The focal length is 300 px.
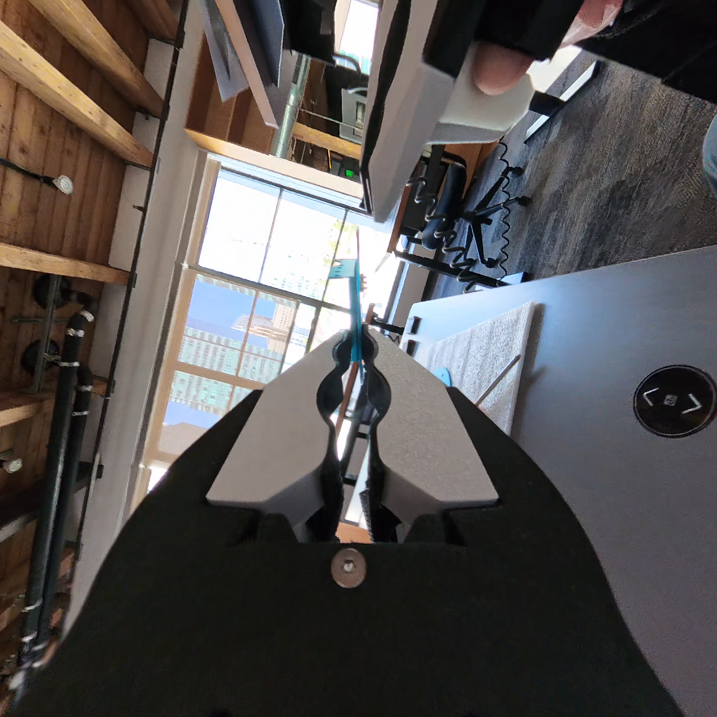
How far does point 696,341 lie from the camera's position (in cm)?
13.9

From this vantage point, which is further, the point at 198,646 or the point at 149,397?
the point at 149,397

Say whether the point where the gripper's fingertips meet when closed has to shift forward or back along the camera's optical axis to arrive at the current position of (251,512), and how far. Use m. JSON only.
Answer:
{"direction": "back", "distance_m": 0.090}

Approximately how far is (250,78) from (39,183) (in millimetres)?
3032

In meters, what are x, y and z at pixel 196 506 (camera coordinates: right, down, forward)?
(-0.034, 0.031, 0.063)

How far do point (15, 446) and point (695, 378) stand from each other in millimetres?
4313

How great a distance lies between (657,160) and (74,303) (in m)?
4.216

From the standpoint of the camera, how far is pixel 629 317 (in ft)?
0.578

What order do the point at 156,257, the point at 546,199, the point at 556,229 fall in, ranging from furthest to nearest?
the point at 156,257, the point at 546,199, the point at 556,229

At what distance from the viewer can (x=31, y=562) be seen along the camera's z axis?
2790mm

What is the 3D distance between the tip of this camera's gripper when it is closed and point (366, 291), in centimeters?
369.8

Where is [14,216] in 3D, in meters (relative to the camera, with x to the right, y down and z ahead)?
(-2.582, -1.063, 2.257)

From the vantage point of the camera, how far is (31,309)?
101.20 inches

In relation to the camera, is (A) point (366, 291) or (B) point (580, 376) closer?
(B) point (580, 376)

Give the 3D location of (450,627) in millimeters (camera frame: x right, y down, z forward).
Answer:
(13, 39, 44)

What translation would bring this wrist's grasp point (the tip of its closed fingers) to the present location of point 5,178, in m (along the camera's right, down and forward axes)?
(-2.508, -1.264, 1.982)

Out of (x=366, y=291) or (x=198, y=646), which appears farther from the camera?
(x=366, y=291)

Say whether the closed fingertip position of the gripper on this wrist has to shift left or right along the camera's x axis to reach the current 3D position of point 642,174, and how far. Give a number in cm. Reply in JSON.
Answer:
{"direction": "right", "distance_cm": 98.5}

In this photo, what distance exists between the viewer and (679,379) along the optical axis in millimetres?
142

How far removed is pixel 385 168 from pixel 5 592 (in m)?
5.009

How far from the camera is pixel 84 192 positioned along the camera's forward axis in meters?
2.745

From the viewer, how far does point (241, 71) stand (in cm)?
55.4

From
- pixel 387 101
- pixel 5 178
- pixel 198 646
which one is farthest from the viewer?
pixel 5 178

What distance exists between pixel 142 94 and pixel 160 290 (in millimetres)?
1757

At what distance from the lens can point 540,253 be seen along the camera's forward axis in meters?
1.520

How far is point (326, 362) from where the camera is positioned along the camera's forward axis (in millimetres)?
108

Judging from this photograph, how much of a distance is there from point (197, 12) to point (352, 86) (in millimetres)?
1681
